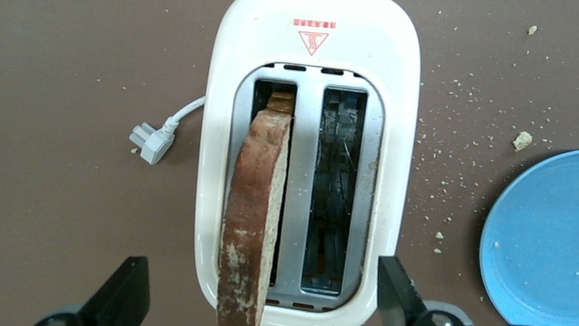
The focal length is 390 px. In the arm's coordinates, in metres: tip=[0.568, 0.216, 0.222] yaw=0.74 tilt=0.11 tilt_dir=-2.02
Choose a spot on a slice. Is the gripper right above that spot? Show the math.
Slice: at (256, 224)
Going straight down, the gripper lands at: (266, 257)
Gap right in the picture ≈ -0.004 m
Gap up in the picture ≈ 0.017 m
Picture right, in the arm's axes = (cos(yaw), sin(yaw)) = (cos(0.74), sin(0.74)) = (0.738, 0.674)
Picture up, in the arm's axes = (-sin(yaw), cos(yaw)) = (-0.674, 0.738)
Move = gap right × picture right + gap up × picture up = -0.004 × (0.738, 0.674) + 0.017 × (-0.674, 0.738) = (-0.014, 0.010) m
New position = tip + move = (0.568, 0.216) + (-0.014, 0.010) = (0.554, 0.226) m
Distance to move = √((-0.014)² + 0.010²) = 0.017 m
Lined up (within 0.02 m)? 0.017 < 0.02, so yes
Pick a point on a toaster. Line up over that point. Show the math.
Toaster: at (306, 23)
Going straight down, the gripper lands at: (266, 257)
Gap right in the picture ≈ 0.015 m
Gap up in the picture ≈ 0.107 m
Picture right, in the arm's axes = (cos(yaw), sin(yaw)) = (cos(0.74), sin(0.74)) = (0.738, 0.674)
Picture up, in the arm's axes = (-sin(yaw), cos(yaw)) = (-0.674, 0.738)
Move = gap right × picture right + gap up × picture up = 0.015 × (0.738, 0.674) + 0.107 × (-0.674, 0.738) = (-0.061, 0.089) m
New position = tip + move = (0.568, 0.216) + (-0.061, 0.089) = (0.507, 0.305) m
Distance to move = √((-0.061)² + 0.089²) = 0.108 m
Lined up before the move (within 0.02 m)? 0.108 ≥ 0.02, so no
